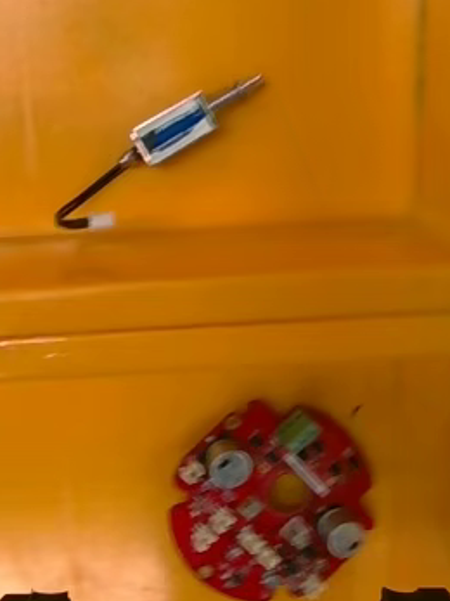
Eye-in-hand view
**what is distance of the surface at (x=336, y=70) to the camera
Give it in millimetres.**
262

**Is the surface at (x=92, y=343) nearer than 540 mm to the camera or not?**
Yep.

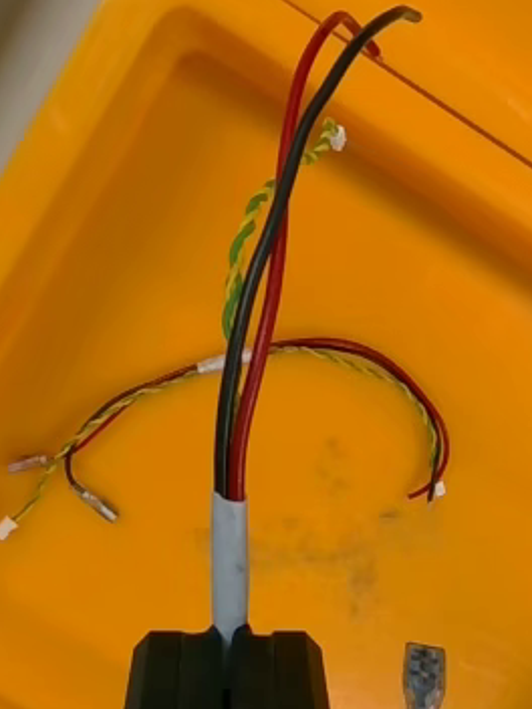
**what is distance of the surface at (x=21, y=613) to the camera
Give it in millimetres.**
329

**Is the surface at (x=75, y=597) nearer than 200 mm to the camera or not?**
Nope.

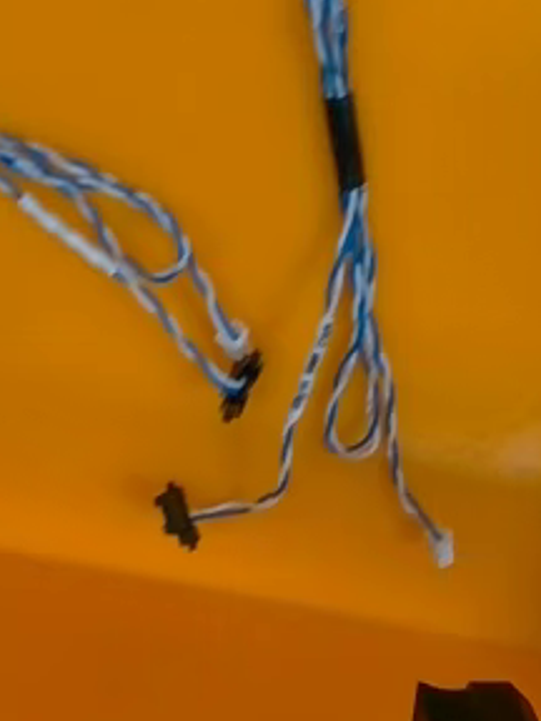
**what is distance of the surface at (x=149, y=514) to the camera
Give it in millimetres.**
230

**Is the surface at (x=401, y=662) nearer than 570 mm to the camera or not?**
Yep.

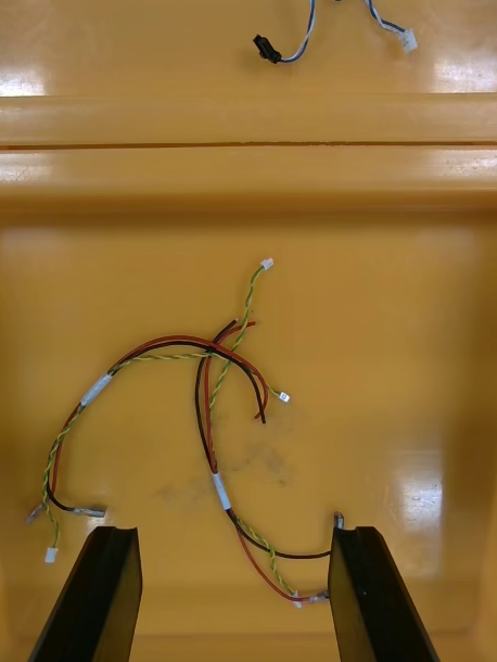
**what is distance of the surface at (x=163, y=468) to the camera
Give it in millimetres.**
241

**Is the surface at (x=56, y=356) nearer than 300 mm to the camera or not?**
Yep.

